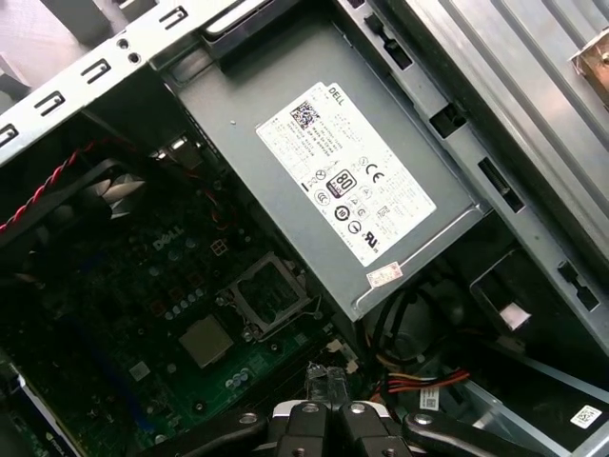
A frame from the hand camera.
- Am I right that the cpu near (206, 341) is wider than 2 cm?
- Yep.
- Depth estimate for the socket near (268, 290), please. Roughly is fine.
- 30 cm.
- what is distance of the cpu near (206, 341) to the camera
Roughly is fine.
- 29 cm.
